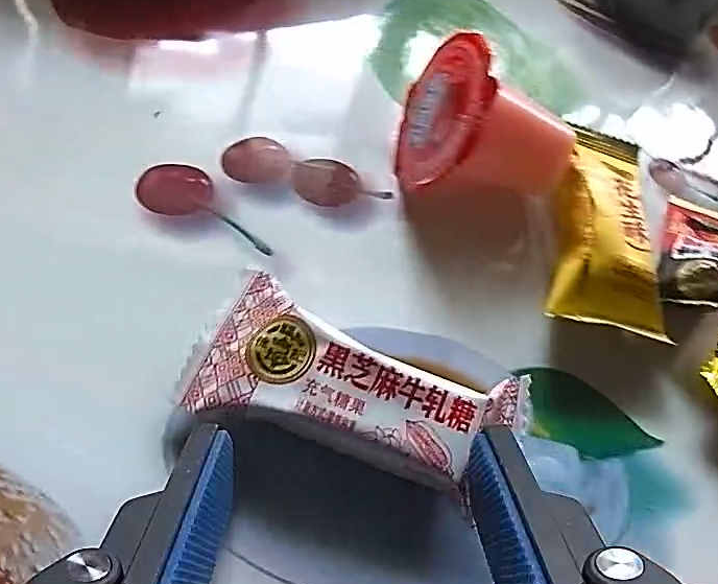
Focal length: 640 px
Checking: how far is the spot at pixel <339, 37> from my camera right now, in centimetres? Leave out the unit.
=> 21.4
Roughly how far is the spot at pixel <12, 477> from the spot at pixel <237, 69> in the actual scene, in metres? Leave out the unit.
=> 0.138
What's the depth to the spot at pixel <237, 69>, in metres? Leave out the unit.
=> 0.193
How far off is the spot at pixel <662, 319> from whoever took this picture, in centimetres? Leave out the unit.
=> 18.1
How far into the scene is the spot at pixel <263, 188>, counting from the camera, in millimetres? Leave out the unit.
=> 170
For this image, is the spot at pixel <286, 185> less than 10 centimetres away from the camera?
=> nope
